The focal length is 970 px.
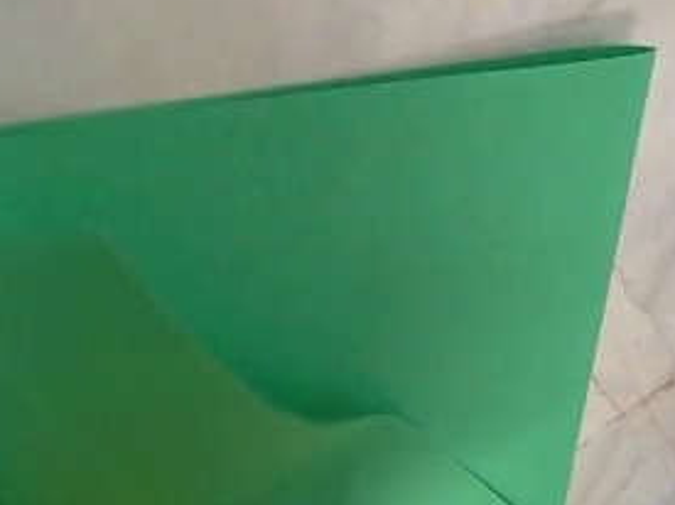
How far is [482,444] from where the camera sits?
4.16 inches

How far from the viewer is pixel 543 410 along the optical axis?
110 mm

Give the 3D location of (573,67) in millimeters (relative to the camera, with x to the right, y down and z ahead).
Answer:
(22, -17, 90)

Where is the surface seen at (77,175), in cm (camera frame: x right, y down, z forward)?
(-1.8, -0.5, 6.5)

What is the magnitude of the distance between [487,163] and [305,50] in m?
0.023

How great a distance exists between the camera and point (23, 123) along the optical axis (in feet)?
0.203

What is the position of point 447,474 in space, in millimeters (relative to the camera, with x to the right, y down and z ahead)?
(12, 24, 104)

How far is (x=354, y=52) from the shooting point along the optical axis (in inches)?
3.00

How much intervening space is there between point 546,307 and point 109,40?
0.057 m

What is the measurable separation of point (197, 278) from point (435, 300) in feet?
0.086

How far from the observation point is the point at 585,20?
9.1cm

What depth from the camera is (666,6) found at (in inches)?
3.84

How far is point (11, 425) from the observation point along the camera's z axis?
0.071 metres

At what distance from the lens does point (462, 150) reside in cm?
8.6

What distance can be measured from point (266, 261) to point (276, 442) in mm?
19

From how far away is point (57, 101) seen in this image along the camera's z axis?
0.063 m

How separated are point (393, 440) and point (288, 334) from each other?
0.067 ft
